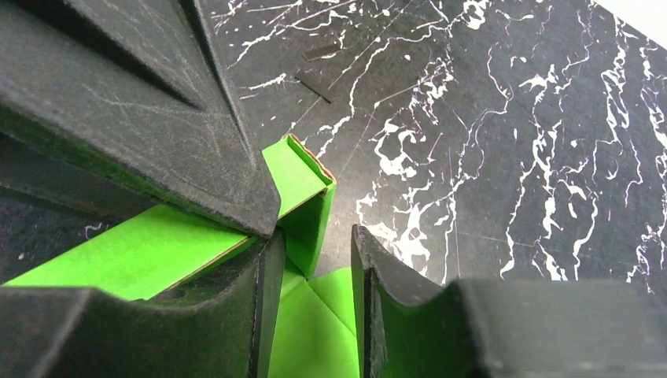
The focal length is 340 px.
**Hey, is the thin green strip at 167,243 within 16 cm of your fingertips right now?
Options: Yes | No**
Yes

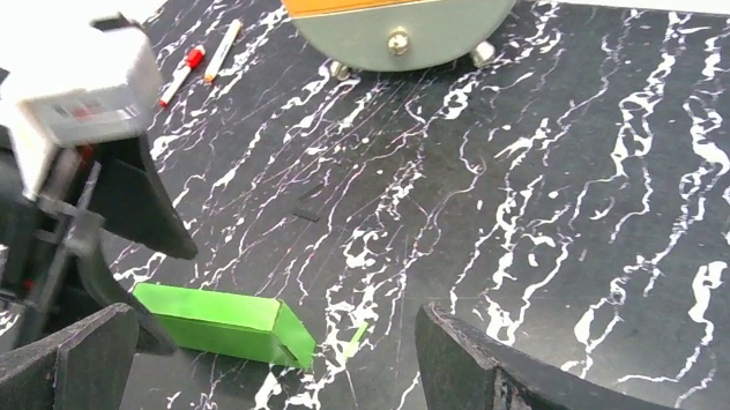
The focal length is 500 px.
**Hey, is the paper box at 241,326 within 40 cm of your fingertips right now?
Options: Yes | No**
Yes

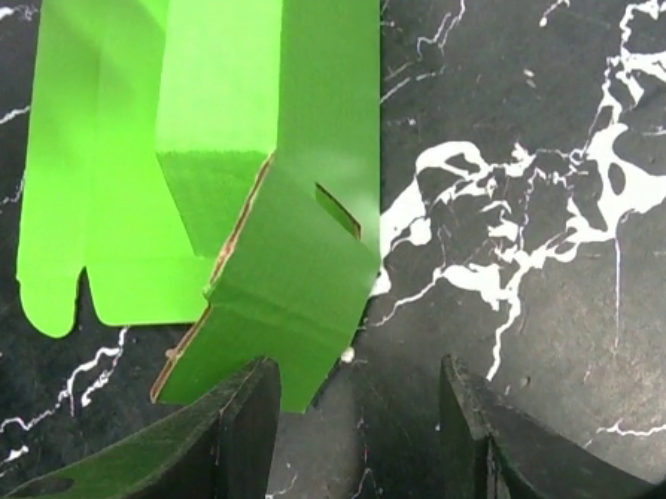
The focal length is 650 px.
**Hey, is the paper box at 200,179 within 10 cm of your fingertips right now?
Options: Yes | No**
Yes

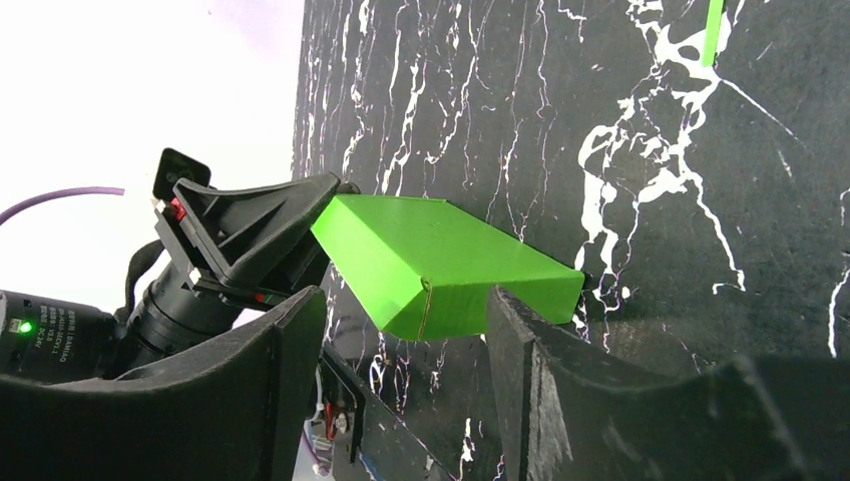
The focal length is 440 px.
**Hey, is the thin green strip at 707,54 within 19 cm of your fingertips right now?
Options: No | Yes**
Yes

